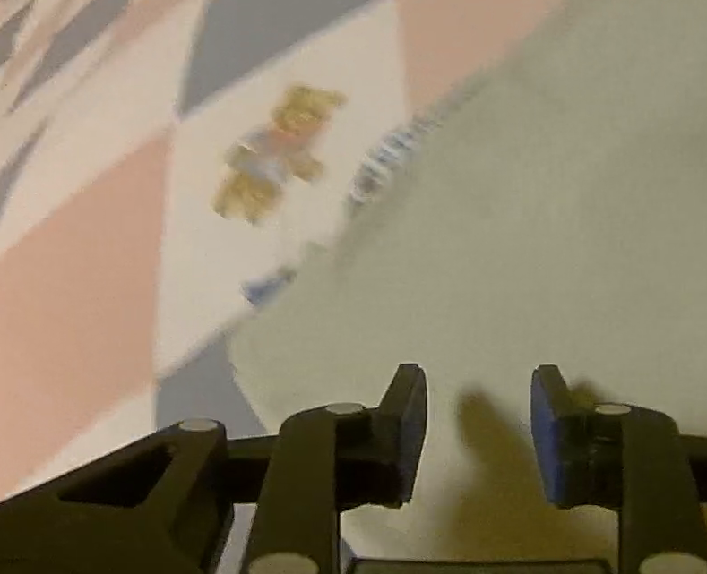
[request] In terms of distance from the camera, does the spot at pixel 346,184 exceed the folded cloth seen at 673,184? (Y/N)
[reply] Y
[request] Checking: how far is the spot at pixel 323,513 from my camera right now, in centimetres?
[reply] approx. 8.0 centimetres
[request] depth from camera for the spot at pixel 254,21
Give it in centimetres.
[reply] approx. 37.3 centimetres
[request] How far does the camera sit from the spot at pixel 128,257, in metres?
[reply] approx. 0.340 metres
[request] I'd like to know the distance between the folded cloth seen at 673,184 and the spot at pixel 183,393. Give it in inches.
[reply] approx. 8.2 inches
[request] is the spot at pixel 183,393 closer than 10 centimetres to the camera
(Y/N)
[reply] N
